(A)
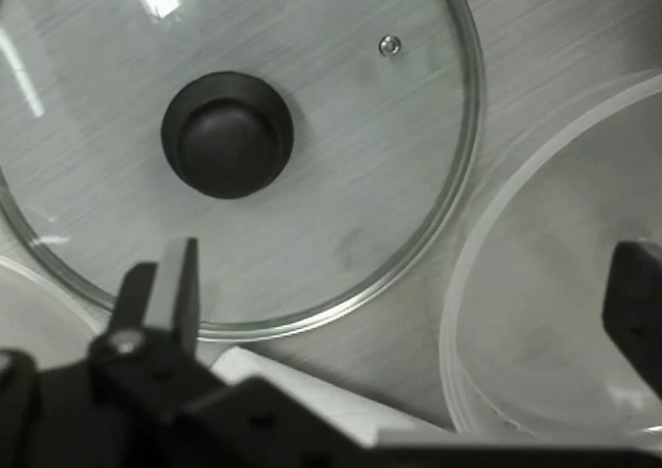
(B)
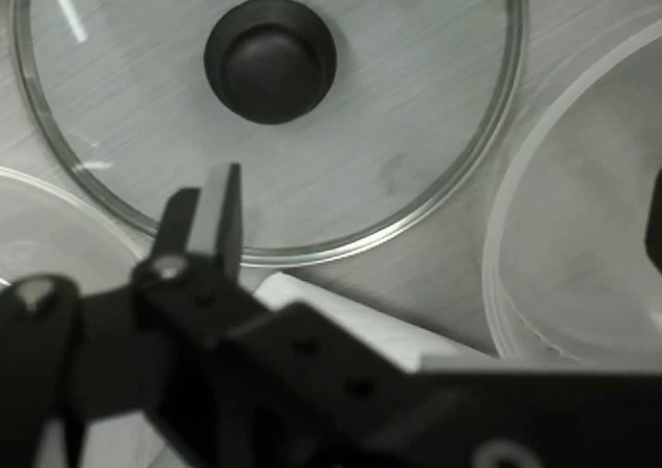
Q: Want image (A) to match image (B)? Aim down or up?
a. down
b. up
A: a
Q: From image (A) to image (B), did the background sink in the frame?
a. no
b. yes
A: a
